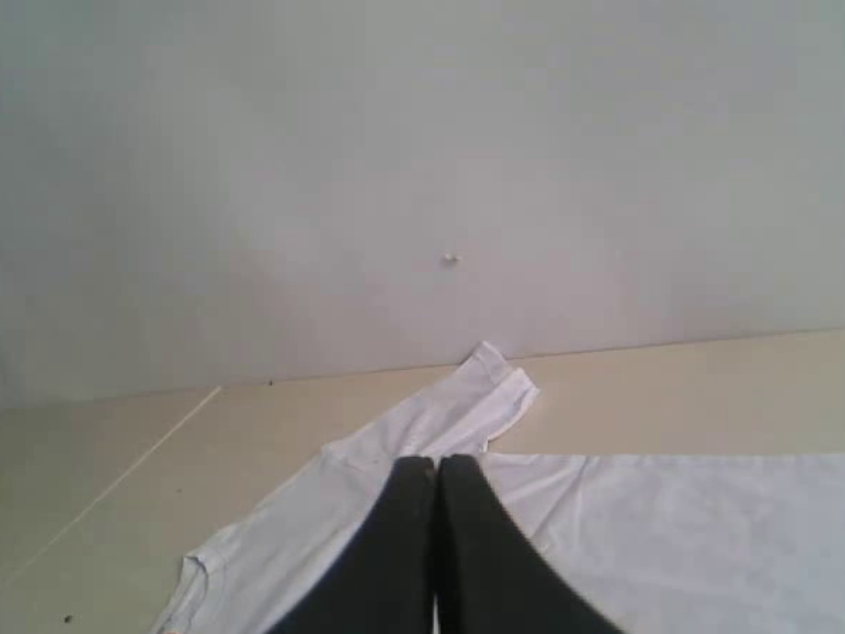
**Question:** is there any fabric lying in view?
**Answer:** yes, a pale piece of cloth

**Question:** The shirt at (718, 539) sits on which side of the fingers, left or right?
**Answer:** right

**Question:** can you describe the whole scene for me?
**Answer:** a pale, whitish garment or cloth is spread out on a tan surface, with part of it stretching toward the back. behind it is a plain light grey wall with a small mark on it. the dark fingers of a gripper reach in from the bottom of the view.

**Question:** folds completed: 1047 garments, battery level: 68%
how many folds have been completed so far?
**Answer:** 1047 garments

**Question:** What's the remaining forward stroke to the shirt at (718, 539)?
**Answer:** 25.5 centimetres

**Question:** In the gripper frame, how far must I translate up or down so I'm aligned with the shirt at (718, 539)?
**Answer:** 20.8 centimetres down

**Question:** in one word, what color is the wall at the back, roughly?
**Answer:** grey

